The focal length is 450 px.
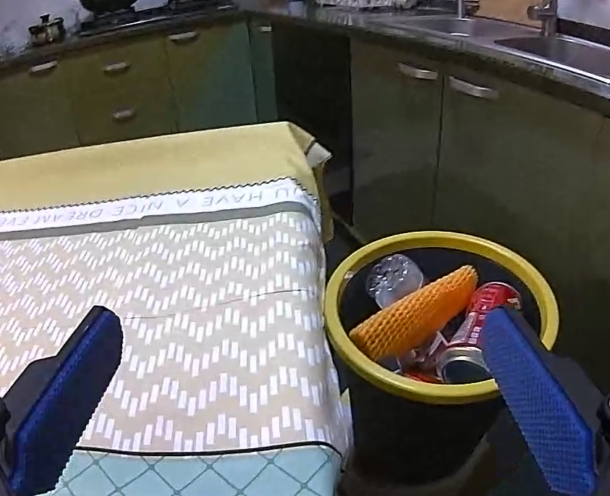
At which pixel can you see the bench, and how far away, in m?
(171, 285), 0.386 m

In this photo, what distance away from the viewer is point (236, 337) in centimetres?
33.6

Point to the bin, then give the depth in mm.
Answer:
(547, 301), 397 mm

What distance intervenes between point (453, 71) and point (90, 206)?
2.493ft

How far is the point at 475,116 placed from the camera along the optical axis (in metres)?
0.85

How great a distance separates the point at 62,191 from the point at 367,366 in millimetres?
459

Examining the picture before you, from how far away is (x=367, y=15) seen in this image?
4.272 ft

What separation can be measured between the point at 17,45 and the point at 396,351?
2105 millimetres

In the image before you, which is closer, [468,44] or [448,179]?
[468,44]

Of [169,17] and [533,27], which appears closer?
[533,27]

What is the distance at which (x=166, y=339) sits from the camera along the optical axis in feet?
1.09

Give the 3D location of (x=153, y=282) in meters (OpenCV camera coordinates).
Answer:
(-0.137, 0.033, 0.389)

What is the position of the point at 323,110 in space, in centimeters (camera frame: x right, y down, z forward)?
(6.6, -46.8, 147.2)

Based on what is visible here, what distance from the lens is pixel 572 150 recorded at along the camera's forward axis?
0.66 metres

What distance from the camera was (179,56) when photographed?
5.839 feet

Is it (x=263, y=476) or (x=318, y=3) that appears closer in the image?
(x=263, y=476)

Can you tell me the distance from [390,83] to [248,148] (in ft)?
2.10

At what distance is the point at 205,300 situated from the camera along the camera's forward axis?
0.37m

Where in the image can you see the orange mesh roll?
(413, 318)

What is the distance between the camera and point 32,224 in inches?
18.98
